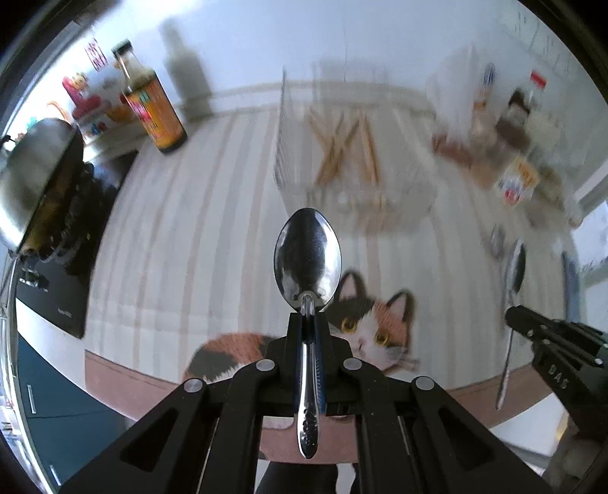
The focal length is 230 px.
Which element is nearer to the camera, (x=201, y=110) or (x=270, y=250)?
(x=270, y=250)

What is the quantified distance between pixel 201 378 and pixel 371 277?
23.3 centimetres

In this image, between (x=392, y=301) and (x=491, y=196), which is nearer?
(x=392, y=301)

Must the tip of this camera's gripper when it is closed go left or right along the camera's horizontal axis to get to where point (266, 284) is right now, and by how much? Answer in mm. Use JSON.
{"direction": "left", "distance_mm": 45}

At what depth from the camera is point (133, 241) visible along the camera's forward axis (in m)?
0.296

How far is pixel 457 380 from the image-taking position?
21.2 cm

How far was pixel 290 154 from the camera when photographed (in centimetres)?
33.1

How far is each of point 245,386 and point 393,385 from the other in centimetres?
4.9

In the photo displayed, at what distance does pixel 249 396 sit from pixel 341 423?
0.694 ft

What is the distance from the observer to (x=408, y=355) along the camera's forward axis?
230 millimetres

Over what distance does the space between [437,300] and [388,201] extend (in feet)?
0.469

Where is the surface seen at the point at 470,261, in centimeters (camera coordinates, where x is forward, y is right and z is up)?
(26.2, 22.5, -0.5)

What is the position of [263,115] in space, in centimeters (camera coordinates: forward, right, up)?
(37.1, -7.9, 26.5)

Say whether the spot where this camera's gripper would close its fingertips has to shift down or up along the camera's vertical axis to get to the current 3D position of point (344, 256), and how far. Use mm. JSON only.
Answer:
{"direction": "up", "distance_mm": 37}

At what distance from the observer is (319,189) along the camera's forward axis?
0.182 meters

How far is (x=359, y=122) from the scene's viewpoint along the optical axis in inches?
13.80

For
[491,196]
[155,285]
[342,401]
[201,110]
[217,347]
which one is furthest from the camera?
[201,110]

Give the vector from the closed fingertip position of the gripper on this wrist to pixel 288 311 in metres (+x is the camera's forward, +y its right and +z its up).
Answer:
(0.124, -0.019, -0.025)

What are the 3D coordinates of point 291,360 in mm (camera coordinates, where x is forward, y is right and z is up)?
(80, -5, -37)

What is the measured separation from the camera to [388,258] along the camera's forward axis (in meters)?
0.269

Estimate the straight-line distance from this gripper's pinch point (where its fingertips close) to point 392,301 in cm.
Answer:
15.7

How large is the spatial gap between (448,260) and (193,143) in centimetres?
46.0

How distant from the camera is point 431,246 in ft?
0.891

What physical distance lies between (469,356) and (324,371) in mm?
262

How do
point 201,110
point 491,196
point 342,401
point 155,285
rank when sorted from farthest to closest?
point 201,110 > point 491,196 > point 155,285 > point 342,401

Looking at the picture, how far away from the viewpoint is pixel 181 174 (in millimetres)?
334

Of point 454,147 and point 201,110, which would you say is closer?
point 454,147
